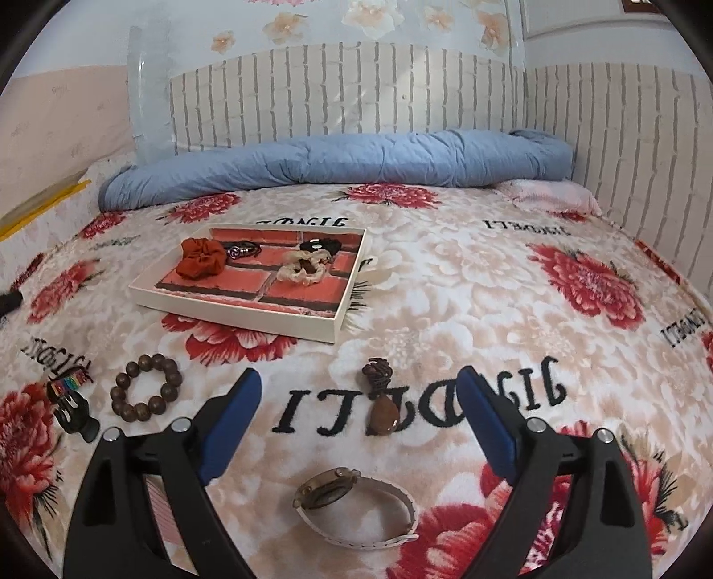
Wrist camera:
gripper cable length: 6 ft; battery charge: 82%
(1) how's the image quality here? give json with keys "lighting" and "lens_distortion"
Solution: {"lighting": "fairly even indoor light", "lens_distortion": "wide-angle look with dark rounded corners"}
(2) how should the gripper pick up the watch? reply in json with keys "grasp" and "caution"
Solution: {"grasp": "pinch the strap gently from the side", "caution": "don't press hard on the watch face"}
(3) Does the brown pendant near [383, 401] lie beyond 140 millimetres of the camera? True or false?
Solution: True.
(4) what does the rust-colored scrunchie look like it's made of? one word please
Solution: fabric
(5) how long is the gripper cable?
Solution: the gripper cable is 6 ft long.
